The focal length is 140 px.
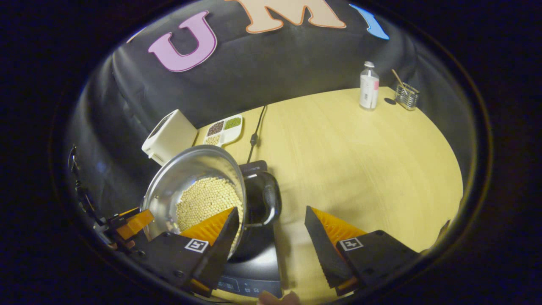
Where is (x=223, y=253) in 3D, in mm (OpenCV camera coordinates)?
(-39, 89, 77)

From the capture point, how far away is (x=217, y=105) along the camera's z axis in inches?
19.60

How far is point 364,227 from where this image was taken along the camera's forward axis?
0.18 m

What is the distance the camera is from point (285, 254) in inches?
7.82

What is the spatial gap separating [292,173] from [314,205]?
101 millimetres

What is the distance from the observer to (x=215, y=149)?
23.3 centimetres

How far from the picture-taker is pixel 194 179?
0.985 feet

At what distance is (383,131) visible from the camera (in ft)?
0.96

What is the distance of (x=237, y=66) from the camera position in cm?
36.9

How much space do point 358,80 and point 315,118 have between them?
344 mm

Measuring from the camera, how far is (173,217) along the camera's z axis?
0.25 m

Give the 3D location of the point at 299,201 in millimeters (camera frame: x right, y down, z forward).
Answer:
(59, 107, 267)

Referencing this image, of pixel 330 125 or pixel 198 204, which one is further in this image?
pixel 330 125

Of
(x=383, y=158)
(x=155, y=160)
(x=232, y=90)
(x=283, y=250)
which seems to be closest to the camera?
(x=283, y=250)

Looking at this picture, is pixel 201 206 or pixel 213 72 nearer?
pixel 201 206

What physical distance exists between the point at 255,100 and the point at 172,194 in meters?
0.48

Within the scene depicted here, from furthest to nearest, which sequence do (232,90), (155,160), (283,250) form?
1. (232,90)
2. (155,160)
3. (283,250)

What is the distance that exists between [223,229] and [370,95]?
498 millimetres

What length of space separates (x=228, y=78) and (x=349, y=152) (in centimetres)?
48.0

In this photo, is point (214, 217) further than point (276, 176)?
No

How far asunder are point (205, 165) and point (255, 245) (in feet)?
0.70

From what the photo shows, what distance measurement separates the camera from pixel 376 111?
1.135 feet

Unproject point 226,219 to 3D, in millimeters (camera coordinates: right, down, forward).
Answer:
(-44, 71, 115)
